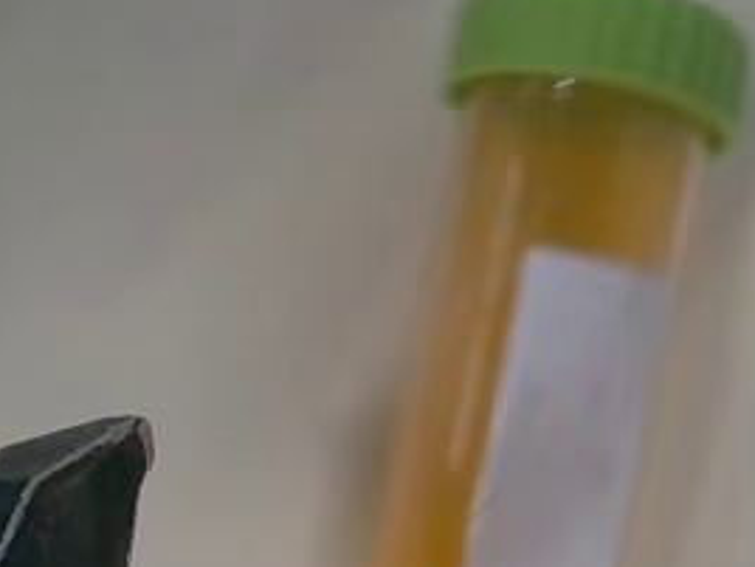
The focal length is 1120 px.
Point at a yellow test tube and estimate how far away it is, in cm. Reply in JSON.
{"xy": [508, 506], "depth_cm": 12.8}
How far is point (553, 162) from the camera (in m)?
0.129
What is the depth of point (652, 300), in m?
0.133
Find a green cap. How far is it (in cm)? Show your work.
Location: (604, 46)
Endpoints: (458, 24), (745, 79)
Span in pixels = √((745 - 458)² + (79 - 24)²) = 292 px
True span ≈ 3.6 cm
Distance = focal length × true span / span in pixels = 1120 × 3.6 / 292 = 13.8 cm
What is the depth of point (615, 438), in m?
0.131
